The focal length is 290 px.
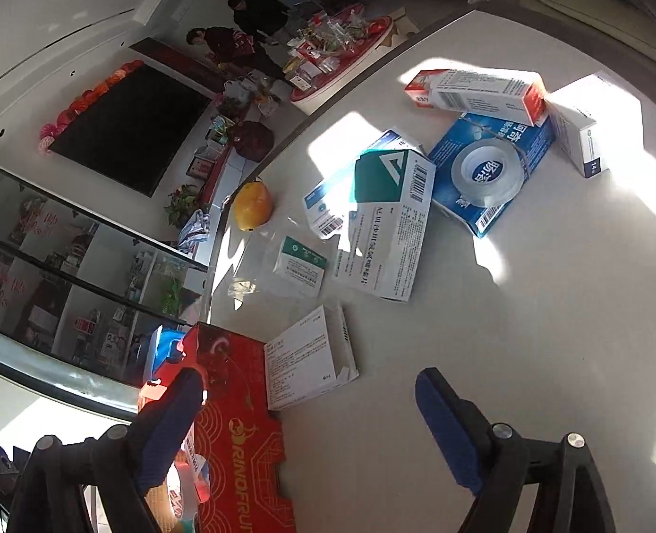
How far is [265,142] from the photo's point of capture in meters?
2.404

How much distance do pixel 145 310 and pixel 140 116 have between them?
1.937m

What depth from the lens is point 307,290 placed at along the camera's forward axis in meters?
0.271

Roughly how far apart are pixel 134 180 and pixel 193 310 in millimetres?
1178

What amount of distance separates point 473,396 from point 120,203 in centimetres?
232.3

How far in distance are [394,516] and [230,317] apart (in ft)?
1.085

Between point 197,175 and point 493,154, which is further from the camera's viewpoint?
point 197,175

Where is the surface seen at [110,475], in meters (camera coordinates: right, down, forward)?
(-0.052, 0.049, 0.041)

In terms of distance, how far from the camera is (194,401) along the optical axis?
88mm

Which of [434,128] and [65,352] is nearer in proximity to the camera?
[434,128]

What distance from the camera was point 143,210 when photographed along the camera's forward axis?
186.0 centimetres

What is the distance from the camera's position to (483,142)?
0.524 ft

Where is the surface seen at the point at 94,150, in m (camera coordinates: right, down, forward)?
(-1.808, -0.969, 1.602)

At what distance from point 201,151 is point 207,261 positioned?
1.375 metres

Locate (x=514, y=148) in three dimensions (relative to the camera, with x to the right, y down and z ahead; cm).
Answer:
(11.7, -7.6, 14.4)

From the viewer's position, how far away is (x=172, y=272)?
1714 mm

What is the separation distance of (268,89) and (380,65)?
129.54 inches

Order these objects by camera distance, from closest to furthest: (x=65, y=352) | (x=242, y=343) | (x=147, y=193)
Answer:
1. (x=242, y=343)
2. (x=65, y=352)
3. (x=147, y=193)

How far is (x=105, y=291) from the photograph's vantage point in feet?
4.164

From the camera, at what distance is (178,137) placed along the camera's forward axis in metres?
2.335

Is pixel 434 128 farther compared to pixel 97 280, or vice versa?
pixel 97 280

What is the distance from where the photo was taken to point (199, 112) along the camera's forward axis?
270.1 cm

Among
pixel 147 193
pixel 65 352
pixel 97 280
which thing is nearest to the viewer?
pixel 65 352
